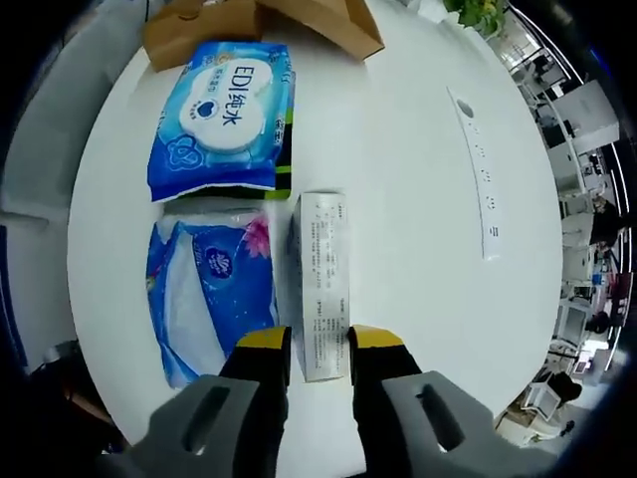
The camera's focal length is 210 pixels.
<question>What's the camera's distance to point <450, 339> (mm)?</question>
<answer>198</answer>
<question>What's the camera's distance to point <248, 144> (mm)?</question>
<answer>135</answer>
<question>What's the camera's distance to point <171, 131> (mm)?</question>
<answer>119</answer>
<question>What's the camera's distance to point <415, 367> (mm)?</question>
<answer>65</answer>
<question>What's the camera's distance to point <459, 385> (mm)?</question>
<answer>198</answer>
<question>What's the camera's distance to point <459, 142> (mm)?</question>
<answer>227</answer>
